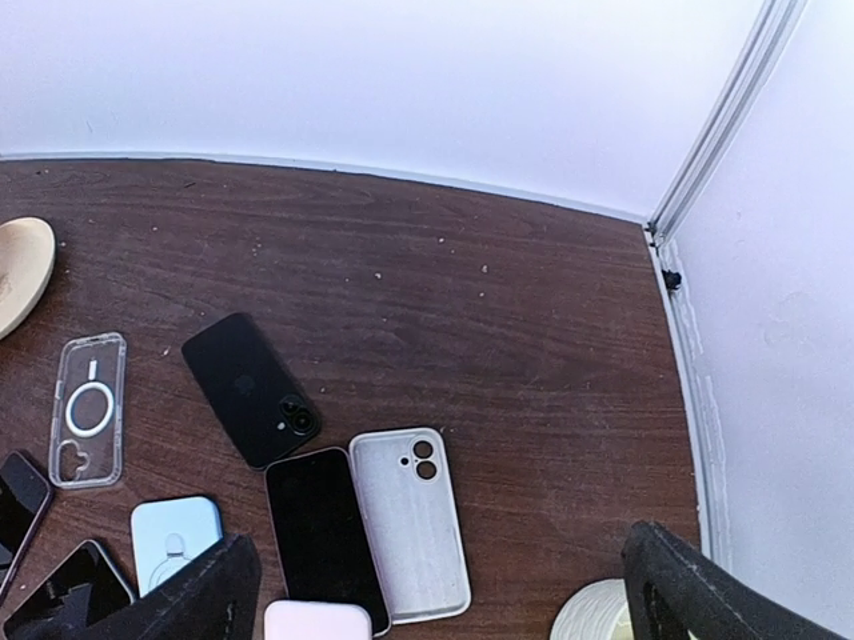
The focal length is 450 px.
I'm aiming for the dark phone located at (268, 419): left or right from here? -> Left.
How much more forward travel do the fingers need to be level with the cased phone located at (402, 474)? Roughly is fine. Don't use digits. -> Twenty centimetres.
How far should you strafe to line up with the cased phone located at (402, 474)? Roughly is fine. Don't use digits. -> Three centimetres left.
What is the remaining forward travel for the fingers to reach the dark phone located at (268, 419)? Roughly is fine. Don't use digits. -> Twenty-two centimetres.
